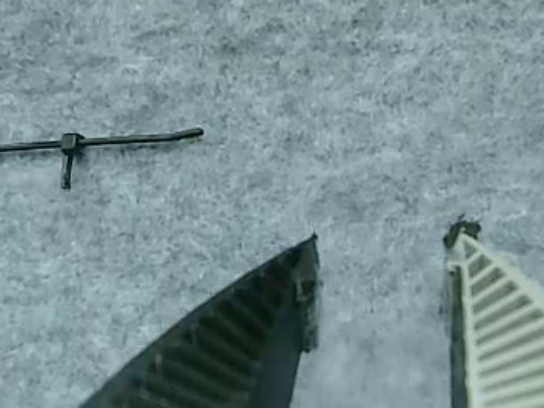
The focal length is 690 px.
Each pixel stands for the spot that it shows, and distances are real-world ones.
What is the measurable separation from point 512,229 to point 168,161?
0.275ft

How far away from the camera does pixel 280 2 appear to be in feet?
0.540

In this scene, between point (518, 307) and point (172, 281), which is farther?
point (172, 281)

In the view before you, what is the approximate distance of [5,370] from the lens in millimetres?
188

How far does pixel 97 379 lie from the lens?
181 millimetres

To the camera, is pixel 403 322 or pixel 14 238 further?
pixel 14 238

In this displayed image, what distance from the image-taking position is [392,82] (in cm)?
15.7

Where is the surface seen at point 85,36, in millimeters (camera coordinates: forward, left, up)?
(180, 47, 43)

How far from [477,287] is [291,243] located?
0.188 feet

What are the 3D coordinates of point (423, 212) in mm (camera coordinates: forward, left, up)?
(156, -34, -2)

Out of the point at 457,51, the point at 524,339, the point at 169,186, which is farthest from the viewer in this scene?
the point at 169,186

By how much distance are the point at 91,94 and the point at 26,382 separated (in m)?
0.075

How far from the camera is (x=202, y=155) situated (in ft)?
0.562

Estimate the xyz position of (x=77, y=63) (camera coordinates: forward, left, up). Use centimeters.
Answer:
(18.1, 4.9, 3.6)

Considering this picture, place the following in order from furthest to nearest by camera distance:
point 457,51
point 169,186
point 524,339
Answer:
point 169,186 > point 457,51 > point 524,339

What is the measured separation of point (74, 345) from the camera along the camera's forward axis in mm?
182

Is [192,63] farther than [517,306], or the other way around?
[192,63]

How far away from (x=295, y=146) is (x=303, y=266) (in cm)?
4.0

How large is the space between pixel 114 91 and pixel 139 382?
0.319ft

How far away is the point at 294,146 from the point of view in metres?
0.164

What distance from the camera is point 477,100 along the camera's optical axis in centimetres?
15.2

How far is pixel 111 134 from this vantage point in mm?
179

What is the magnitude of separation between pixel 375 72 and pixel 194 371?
85mm
